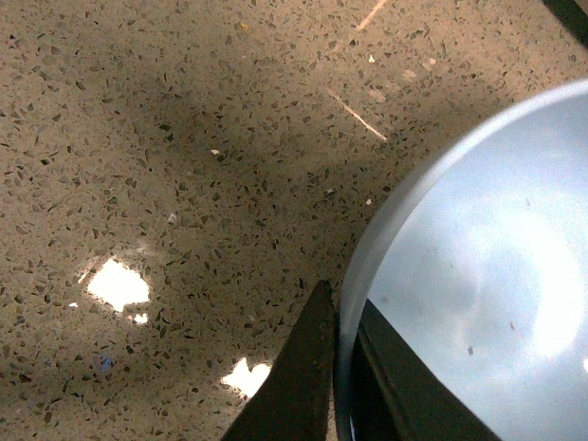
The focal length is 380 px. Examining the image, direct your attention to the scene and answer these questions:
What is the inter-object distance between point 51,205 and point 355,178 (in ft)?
0.310

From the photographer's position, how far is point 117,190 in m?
0.112

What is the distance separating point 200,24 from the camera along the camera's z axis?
0.119 metres

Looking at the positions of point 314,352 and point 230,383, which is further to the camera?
point 230,383

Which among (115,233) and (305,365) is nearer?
(305,365)

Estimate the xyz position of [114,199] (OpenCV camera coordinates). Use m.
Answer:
(-0.053, -0.006, 0.111)

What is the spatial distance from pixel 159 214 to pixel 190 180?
0.014 m

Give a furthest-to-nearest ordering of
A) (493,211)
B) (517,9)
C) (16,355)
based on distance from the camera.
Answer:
(517,9), (493,211), (16,355)

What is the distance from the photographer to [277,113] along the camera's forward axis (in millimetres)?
125

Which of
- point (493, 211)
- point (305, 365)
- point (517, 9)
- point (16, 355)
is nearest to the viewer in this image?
point (305, 365)

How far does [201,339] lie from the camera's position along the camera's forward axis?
0.118 metres

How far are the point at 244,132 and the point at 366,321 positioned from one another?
0.072m

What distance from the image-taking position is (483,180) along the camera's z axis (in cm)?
11.7

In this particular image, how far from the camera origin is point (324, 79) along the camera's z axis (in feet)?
0.428

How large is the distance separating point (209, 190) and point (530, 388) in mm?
132

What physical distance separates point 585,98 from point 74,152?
0.132m

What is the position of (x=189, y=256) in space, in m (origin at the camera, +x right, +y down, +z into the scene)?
(-0.032, 0.011, 0.117)

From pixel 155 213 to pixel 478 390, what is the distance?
123mm

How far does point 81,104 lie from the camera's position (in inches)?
4.30

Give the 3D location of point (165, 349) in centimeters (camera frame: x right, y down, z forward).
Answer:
(-3.9, 3.9, 11.5)

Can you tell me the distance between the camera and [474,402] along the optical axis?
128 mm

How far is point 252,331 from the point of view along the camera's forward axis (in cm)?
12.2
